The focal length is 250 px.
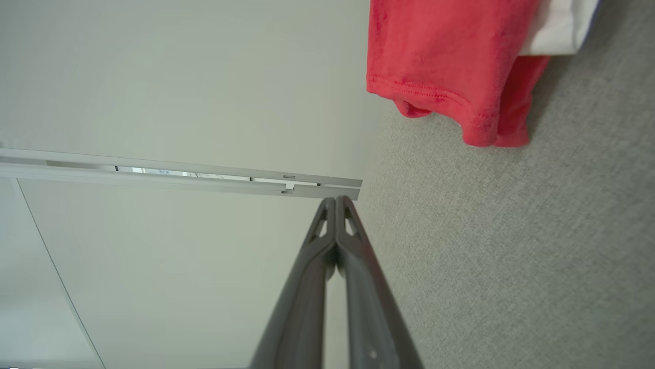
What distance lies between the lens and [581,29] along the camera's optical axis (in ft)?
0.322

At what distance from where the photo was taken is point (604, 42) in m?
0.111

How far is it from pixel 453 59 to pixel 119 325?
150.8 cm

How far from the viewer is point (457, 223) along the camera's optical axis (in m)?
0.196

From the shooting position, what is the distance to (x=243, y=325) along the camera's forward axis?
1111mm

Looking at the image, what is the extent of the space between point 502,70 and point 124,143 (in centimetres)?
85.4

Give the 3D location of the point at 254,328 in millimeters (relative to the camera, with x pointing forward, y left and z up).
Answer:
(1128, 329, -661)

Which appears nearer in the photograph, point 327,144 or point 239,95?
point 239,95

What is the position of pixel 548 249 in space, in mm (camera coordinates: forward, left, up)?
(128, -116, -35)

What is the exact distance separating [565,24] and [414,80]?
9.9 cm

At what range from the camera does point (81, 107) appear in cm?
62.5

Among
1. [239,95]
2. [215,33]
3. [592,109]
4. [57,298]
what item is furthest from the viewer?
[57,298]

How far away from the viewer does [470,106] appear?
0.471ft

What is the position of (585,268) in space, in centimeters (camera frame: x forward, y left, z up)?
(11.1, -11.9, -4.0)

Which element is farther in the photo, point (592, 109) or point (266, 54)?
point (266, 54)

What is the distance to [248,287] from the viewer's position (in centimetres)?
99.4

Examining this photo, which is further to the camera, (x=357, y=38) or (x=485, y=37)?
(x=357, y=38)

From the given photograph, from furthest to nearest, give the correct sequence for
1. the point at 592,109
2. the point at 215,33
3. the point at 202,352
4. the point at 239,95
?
the point at 202,352
the point at 239,95
the point at 215,33
the point at 592,109

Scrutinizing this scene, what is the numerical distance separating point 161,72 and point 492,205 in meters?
0.728

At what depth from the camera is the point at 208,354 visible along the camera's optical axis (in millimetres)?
1216

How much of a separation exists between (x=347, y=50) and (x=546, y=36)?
0.563 m

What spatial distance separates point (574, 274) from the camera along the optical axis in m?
0.115

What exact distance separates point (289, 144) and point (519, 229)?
627 mm
